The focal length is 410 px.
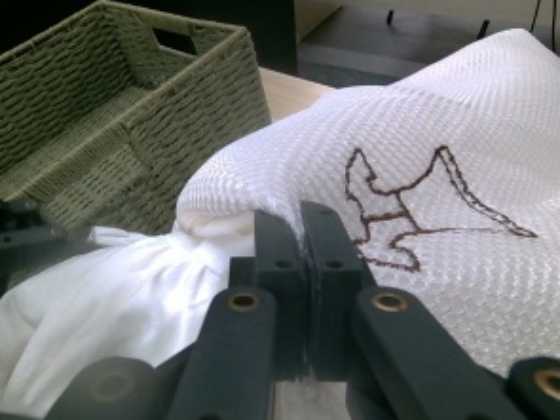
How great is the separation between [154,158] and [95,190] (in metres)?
0.055

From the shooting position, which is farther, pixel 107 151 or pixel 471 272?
pixel 107 151

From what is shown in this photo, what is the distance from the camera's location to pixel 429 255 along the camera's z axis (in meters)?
0.119

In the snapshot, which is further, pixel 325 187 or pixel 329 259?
pixel 325 187

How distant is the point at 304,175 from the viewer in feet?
0.395

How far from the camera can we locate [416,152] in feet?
0.486

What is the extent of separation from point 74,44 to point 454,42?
1.626m

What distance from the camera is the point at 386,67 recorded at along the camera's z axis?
168.9 centimetres

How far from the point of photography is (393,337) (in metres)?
0.063

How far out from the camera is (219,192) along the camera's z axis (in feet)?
0.407

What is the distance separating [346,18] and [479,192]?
2089mm

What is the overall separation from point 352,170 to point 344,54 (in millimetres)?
1809

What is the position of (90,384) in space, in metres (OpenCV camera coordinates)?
(-0.025, 0.023, 0.053)

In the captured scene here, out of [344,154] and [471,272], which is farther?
[344,154]

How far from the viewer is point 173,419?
1.85 inches

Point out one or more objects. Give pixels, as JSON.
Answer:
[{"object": "cloth", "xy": [103, 305]}]

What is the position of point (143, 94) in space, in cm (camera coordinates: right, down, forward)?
(-18.8, -15.9, 55.5)

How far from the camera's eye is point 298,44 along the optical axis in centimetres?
191.3
